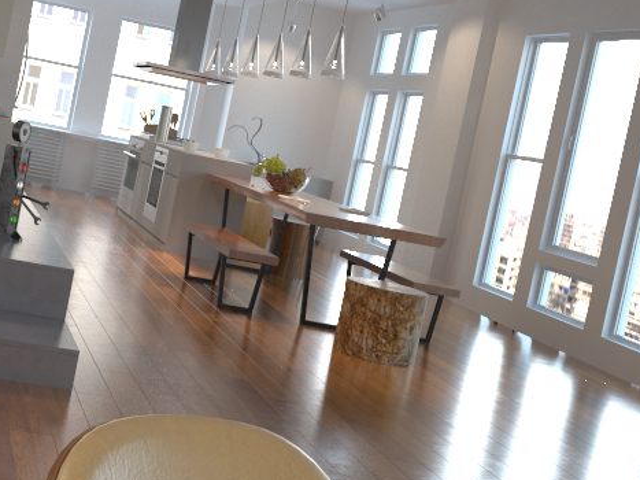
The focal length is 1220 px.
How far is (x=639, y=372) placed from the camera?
804cm

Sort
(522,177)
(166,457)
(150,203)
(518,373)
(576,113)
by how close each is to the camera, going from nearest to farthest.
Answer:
(166,457) → (518,373) → (576,113) → (522,177) → (150,203)

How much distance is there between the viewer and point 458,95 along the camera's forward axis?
1108cm

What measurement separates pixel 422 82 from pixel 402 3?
3.14 ft

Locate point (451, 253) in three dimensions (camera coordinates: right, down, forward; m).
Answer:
(1.15, 0.11, 10.96)

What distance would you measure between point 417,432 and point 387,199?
776cm

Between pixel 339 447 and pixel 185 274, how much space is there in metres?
4.02

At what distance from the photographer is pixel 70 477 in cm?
128

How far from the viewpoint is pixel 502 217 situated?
1033 cm

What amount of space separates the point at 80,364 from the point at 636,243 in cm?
464

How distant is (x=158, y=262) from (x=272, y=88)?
5.69 m

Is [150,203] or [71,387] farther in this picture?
[150,203]

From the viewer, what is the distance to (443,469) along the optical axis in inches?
183

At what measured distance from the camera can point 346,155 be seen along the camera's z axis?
14058mm

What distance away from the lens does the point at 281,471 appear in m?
1.50

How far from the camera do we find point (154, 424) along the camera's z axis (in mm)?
1412

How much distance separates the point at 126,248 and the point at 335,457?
5348 mm

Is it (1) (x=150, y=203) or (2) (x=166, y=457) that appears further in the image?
(1) (x=150, y=203)

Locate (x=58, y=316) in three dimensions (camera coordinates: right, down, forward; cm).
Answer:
(-111, 33, 510)

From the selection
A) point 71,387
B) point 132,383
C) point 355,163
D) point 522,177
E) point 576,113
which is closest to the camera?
point 71,387

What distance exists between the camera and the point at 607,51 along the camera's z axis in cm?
920

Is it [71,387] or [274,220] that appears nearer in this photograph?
[71,387]

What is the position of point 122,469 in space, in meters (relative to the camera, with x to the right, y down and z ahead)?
(-0.22, 0.25, 1.34)
